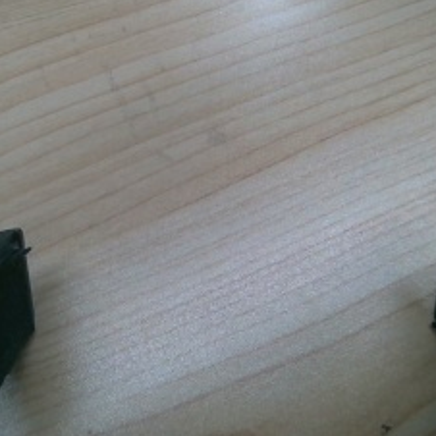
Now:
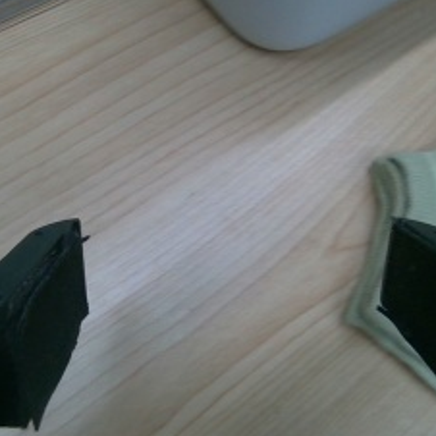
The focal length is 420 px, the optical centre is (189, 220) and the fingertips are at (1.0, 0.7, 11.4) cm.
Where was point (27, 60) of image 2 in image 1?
out of view
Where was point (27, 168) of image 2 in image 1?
[289, 42]
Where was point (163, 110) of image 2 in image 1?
out of view
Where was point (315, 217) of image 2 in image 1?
out of view
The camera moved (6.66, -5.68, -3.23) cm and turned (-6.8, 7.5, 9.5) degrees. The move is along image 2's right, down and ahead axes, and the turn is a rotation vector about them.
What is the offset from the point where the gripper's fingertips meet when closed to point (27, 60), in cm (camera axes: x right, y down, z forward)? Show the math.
Match in image 1: out of view, so can't triangulate
Depth ~ 18.0 cm
Right of the camera = (x - centre x) * depth / focal length = (27 - 189) * 18.0 / 420 = -6.9 cm
Down from the camera = (y - centre y) * depth / focal length = (60 - 220) * 18.0 / 420 = -6.9 cm
Offset = (right, down, depth) - fingertips = (-6.9, -6.9, 18.0) - (1.0, 0.7, 11.4) = (-7.9, -7.6, 6.6) cm
Would closing now pinch that exact spot? no
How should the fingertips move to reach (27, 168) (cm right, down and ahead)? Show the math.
Match in image 1: (289, 42)
Lens distortion: small
Corrected for the turn = (289, 42) rotated by (6.8, -7.5, -9.5) degrees = (201, -27)
Parallax in y = -27 - 168 = -195 px
Pixels from centre = -27 - 220 = -247 px
Depth = (focal length * move down - pixels from centre * move ahead) / parallax = (420 * (-5.68) - (-247) * (-3.23)) / (-195) = (-2385.6 - 797.81) / (-195) = -3183.41 / (-195) = 16.3 cm
Right of the camera = (x - centre x) * depth / focal length = (27 - 189) * 16.3 / 420 = -6.3 cm
Down from the camera = (y - centre y) * depth / focal length = (168 - 220) * 16.3 / 420 = -2.0 cm
Offset = (right, down, depth) - fingertips = (-6.3, -2.0, 16.3) - (1.0, 0.7, 11.4) = (-7.3, -2.7, 4.9) cm
Would closing now pinch that exact spot? no
